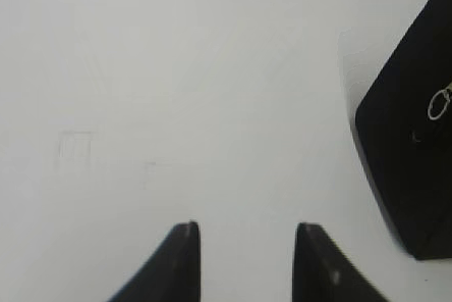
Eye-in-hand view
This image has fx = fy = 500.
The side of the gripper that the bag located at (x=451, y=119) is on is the right.
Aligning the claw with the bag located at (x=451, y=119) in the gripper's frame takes 141 millimetres to the right and 43 millimetres down.
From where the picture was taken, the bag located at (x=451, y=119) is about 342 millimetres away.
